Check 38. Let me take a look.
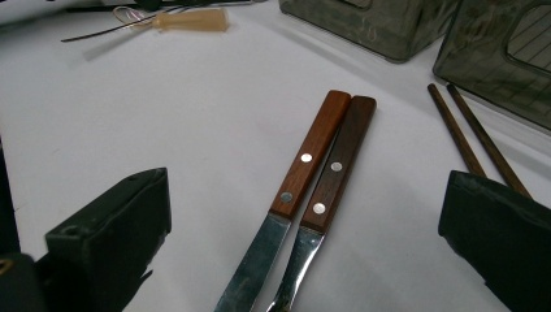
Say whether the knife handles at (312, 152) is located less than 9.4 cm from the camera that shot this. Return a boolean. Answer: False
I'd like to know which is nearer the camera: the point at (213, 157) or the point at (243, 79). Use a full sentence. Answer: Of the two, the point at (213, 157) and the point at (243, 79), the one nearest the camera is the point at (213, 157).
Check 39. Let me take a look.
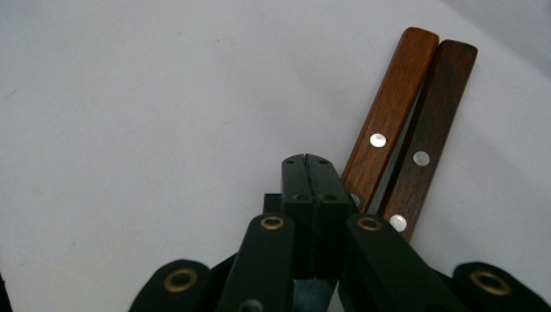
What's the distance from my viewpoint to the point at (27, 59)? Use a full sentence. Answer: The distance between the lens and the point at (27, 59) is 15.1 cm.
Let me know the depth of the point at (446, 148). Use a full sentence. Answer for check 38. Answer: The distance from the camera to the point at (446, 148) is 16.1 cm.
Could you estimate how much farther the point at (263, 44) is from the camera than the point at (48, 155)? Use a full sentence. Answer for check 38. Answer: Depth-wise, the point at (263, 44) exceeds the point at (48, 155) by 5.7 cm.
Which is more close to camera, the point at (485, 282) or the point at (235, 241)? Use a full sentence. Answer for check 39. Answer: Weighing the point at (485, 282) against the point at (235, 241) for camera distance, the nearer is the point at (485, 282).
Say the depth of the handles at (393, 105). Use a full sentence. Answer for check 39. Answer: The z-distance from the camera to the handles at (393, 105) is 11.4 cm.
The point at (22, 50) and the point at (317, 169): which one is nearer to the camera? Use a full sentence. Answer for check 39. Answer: Depth-wise, of the point at (22, 50) and the point at (317, 169), the nearer is the point at (317, 169).
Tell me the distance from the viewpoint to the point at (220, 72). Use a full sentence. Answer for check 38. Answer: The camera sees the point at (220, 72) at a depth of 23.6 cm.
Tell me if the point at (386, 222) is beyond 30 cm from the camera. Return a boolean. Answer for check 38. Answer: False
